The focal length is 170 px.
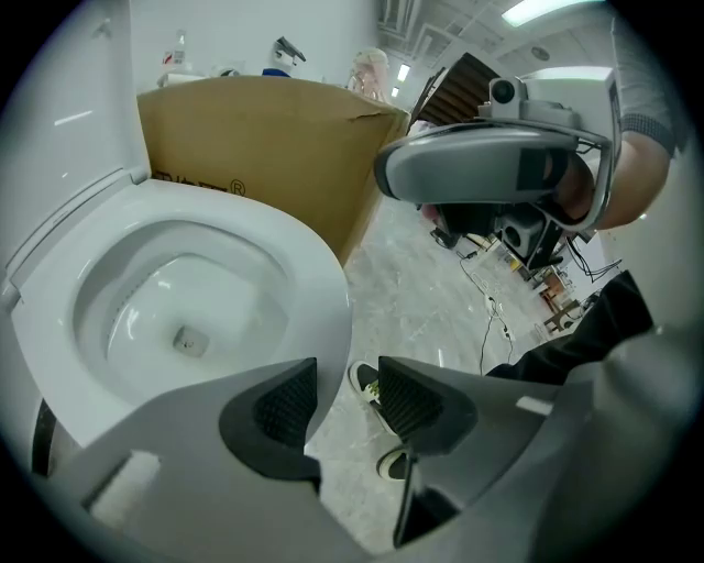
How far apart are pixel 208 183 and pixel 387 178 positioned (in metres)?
0.363

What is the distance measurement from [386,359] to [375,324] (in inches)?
26.05

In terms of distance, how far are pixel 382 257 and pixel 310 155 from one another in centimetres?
93.5

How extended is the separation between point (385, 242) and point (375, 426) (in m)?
1.139

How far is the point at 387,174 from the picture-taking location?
6.7 centimetres

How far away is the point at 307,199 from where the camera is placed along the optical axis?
0.255m

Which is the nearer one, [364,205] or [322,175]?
[322,175]

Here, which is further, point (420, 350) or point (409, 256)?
point (409, 256)

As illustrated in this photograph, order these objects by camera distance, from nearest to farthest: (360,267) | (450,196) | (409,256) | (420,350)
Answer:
(450,196), (420,350), (360,267), (409,256)

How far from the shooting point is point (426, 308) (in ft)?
3.026

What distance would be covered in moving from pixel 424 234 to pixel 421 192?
1.845m

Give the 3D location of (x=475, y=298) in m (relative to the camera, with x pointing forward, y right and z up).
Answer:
(1.238, 1.137, -0.191)

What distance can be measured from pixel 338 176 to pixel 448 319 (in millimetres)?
1054

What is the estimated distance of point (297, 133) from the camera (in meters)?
0.185

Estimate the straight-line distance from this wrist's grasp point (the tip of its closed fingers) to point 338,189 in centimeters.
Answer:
23.1

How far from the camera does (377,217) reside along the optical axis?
1499mm

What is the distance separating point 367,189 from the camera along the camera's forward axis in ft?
0.786

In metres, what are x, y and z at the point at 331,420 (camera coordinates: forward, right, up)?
(0.398, -0.046, -0.428)

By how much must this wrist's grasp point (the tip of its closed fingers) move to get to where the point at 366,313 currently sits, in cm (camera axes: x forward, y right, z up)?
(63.7, 8.3, -11.8)

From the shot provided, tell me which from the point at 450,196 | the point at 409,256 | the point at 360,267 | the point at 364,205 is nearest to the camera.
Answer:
the point at 450,196

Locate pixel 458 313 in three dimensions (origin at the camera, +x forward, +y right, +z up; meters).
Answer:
(1.005, 0.770, -0.257)

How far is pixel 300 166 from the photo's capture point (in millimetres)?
218

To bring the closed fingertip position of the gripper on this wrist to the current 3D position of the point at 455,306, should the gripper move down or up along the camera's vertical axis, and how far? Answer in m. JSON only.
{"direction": "down", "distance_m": 0.158}

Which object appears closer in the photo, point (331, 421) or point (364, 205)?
point (364, 205)

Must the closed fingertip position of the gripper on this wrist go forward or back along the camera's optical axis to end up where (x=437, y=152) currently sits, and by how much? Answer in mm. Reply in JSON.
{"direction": "back", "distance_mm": 59}

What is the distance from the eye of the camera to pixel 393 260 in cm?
112.8

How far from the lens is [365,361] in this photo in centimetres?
58.5
